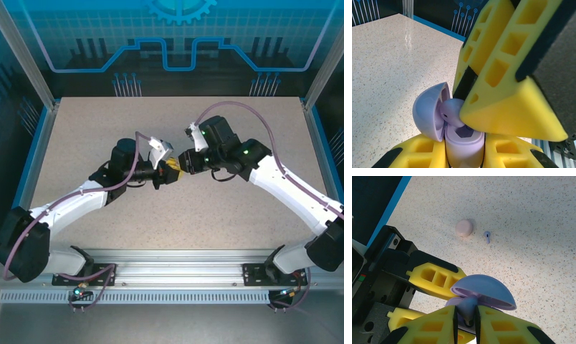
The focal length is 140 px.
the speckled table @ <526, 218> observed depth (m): 0.326
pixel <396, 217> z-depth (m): 0.546
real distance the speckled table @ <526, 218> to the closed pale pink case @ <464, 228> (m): 0.158
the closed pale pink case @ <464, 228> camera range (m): 0.373
